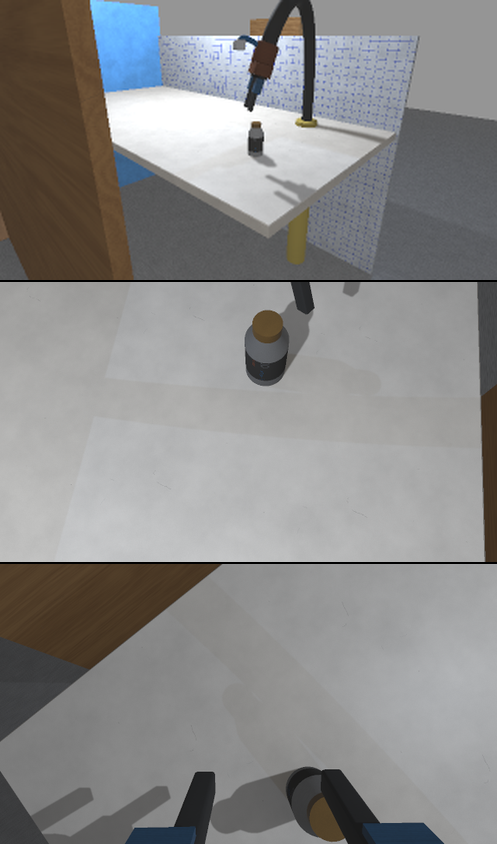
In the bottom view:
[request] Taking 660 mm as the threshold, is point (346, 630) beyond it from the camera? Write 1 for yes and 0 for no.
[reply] 0
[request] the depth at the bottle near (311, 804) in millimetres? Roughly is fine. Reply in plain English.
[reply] In this image, the depth of the bottle near (311, 804) is roughly 196 mm.
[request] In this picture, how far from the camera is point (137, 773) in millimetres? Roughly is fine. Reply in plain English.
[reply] From the lens, point (137, 773) is about 300 mm away.
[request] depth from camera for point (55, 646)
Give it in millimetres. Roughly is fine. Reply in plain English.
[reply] Measured from the camera, point (55, 646) is 623 mm away.
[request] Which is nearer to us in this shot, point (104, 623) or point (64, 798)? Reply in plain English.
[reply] Between point (104, 623) and point (64, 798), the lens is nearest to point (64, 798).
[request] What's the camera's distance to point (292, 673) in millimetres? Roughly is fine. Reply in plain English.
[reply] Point (292, 673) sits 302 mm from the camera.
